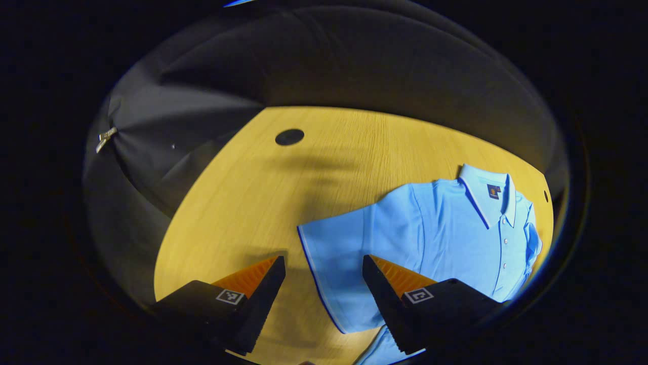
**quick q: pixel column 451, row 249 under 0.08 meters from the cam?
A) Yes
B) No**
B

**quick q: pixel column 415, row 231 under 0.33 meters from the cam?
A) Yes
B) No**
A

**quick q: pixel column 230, row 78 under 0.09 meters from the cam?
A) No
B) Yes**
A

**quick q: pixel column 203, row 244 under 0.1 meters from the cam?
A) No
B) Yes**
A

**quick q: pixel column 404, row 75 under 0.1 meters from the cam?
A) Yes
B) No**
B

**quick q: pixel column 300, row 201 under 0.1 meters from the cam?
A) Yes
B) No**
B

**Tell me if pixel column 417, row 295 is beyond 0.04 meters from the camera.
A) No
B) Yes**
B

**Length of the straight line joining pixel column 415, row 231 and pixel column 404, row 75?
A) 1.025 meters
B) 0.520 meters
C) 0.264 meters
D) 2.018 meters**
C

